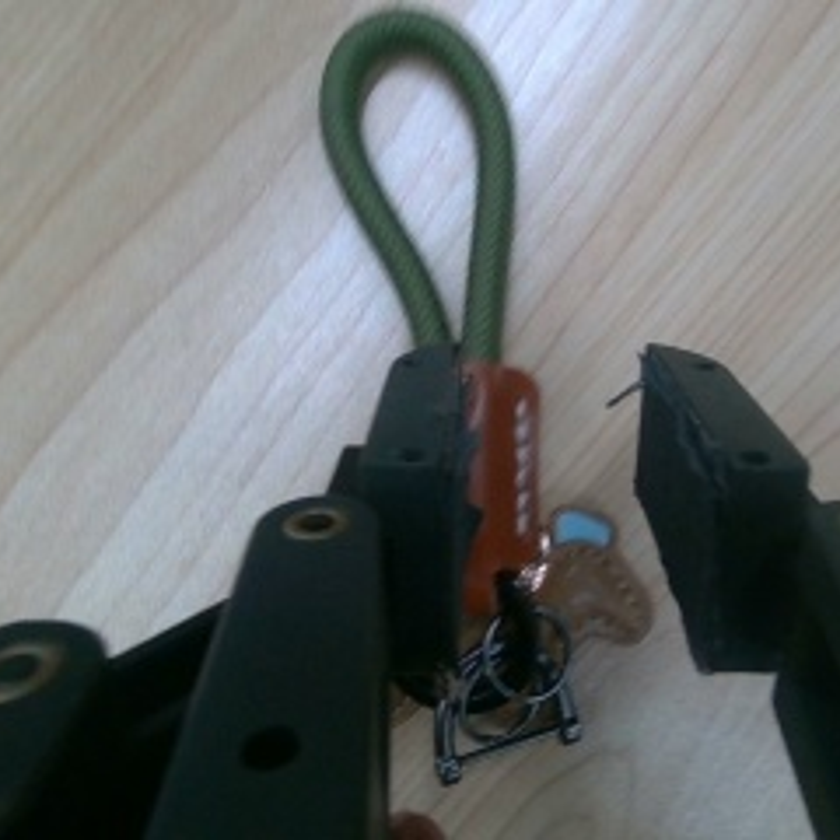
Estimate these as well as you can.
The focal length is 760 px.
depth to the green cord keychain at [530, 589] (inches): 5.3
